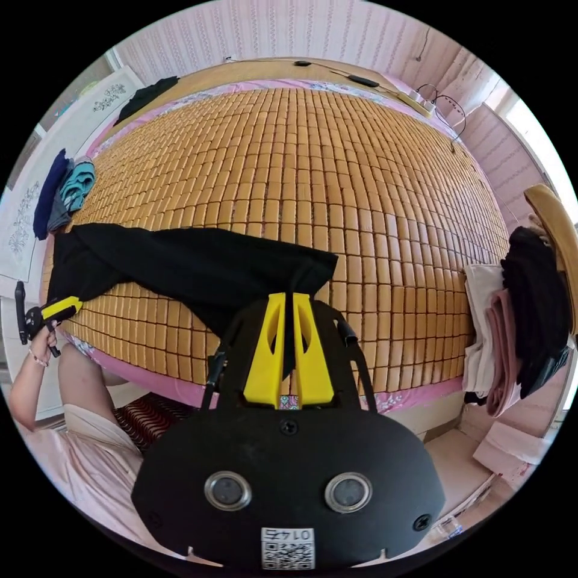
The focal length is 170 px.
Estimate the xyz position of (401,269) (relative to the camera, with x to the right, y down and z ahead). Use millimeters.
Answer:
(190, -47, 251)

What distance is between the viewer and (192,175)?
0.277 m

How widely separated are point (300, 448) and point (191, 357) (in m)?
0.258

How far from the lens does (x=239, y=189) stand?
0.860 feet

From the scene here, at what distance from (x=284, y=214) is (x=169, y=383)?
356 mm

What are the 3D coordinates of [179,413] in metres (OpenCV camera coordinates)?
(-0.353, 0.371, 0.392)

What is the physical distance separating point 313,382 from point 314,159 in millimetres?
382

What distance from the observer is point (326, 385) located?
6.3 cm

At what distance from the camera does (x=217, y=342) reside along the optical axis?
0.236m

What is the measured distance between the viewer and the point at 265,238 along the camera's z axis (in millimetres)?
252

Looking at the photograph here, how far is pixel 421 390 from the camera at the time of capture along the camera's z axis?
0.757ft

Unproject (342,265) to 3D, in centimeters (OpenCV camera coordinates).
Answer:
(8.0, -4.7, 24.9)

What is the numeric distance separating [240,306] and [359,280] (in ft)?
0.603

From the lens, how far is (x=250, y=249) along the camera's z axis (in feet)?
0.808

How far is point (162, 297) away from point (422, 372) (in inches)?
19.04

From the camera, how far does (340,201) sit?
0.260m

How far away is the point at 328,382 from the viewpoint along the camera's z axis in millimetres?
64

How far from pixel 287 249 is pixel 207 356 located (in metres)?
0.205
